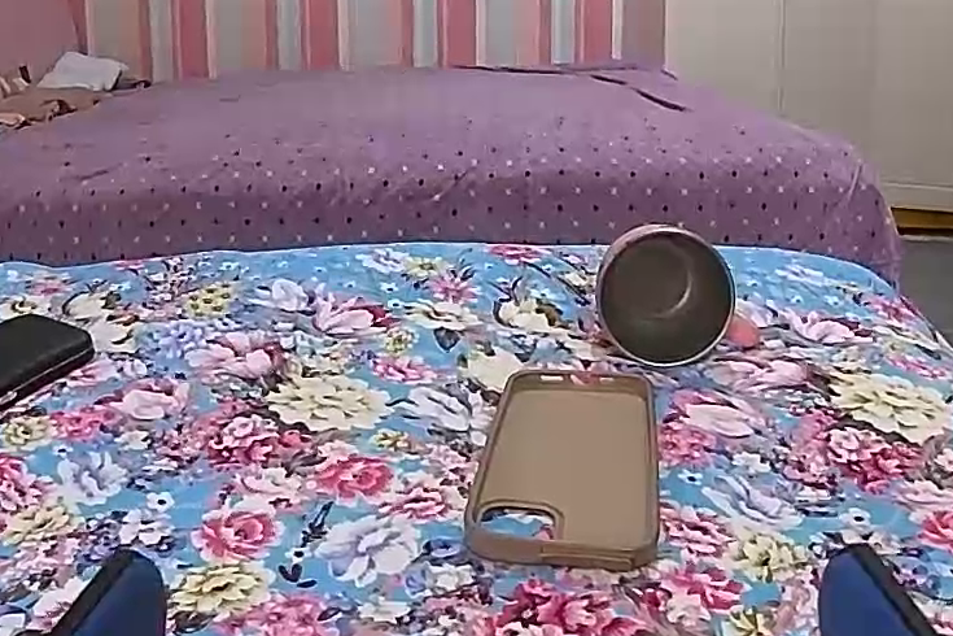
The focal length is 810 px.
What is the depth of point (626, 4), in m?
2.87
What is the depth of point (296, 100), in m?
1.79
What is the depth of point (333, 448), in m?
0.36
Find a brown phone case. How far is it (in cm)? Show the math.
Position in the image: (569, 452)
Opposite edges: (482, 461), (656, 474)
Size in the image = √((656 - 482)² + (474 - 461)²) = 174 px
True size ≈ 7.6 cm
Distance = focal length × true size / size in the image = 810 × 7.6 / 174 = 35.4 cm
